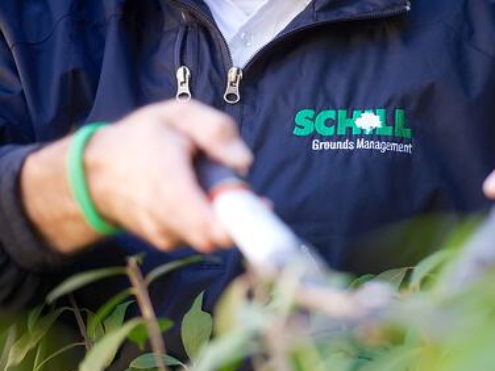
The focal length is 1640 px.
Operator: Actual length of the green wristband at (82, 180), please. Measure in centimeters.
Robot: 5.8 centimeters
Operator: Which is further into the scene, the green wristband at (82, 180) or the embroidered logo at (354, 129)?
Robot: The embroidered logo
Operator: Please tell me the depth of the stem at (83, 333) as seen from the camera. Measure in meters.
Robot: 1.182 meters
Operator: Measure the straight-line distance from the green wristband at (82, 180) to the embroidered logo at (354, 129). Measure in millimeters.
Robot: 437 millimeters
